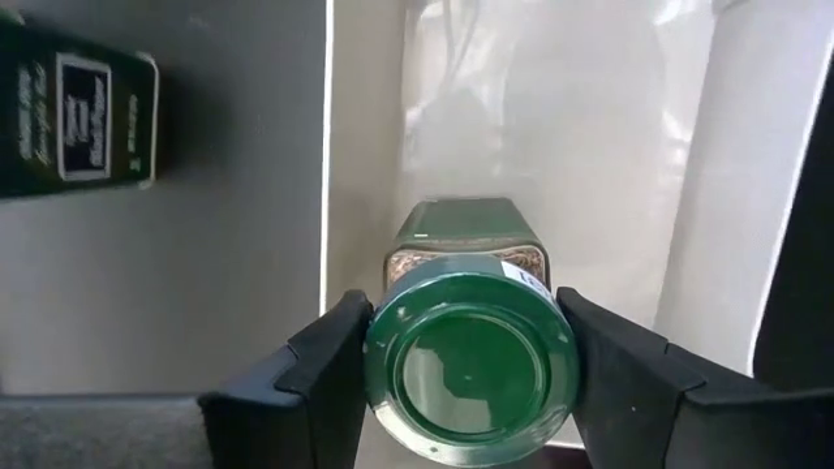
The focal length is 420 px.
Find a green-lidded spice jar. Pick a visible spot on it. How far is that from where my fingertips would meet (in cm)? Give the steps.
Where the fingertips would meet: at (460, 312), depth ≈ 11.0 cm
Green-lidded spice jar: at (80, 89), depth ≈ 15.2 cm
Forward = object depth - fingertip depth = 15.2 - 11.0 = 4.2 cm
Right of the fingertips ≈ -13.5 cm
Down from the fingertips ≈ -7.4 cm
Distance = √(forward² + right² + down²) = √(4.2² + (-13.5)² + (-7.4)²) = 16.0 cm
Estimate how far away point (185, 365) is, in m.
0.230
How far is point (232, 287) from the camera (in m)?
0.218
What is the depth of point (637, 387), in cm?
6.7
